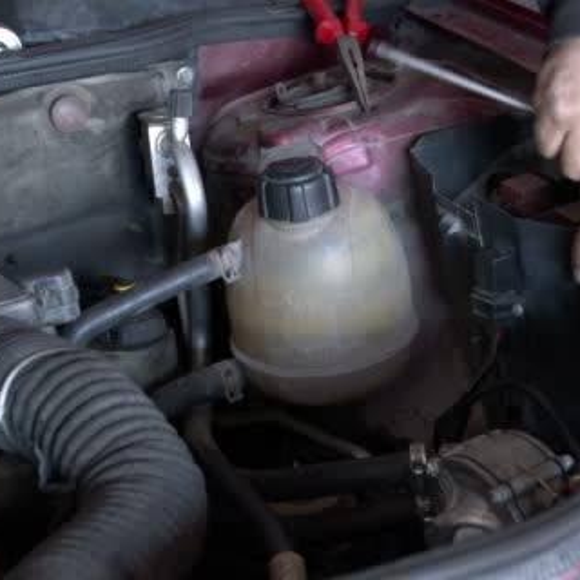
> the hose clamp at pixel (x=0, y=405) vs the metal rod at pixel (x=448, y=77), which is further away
the metal rod
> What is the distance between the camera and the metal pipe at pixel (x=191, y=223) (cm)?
148.8 cm
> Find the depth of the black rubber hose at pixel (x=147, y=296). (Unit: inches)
55.4 in
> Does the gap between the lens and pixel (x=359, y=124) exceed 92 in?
no
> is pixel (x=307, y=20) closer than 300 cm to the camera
yes
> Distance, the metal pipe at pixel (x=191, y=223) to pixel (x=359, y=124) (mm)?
162 mm
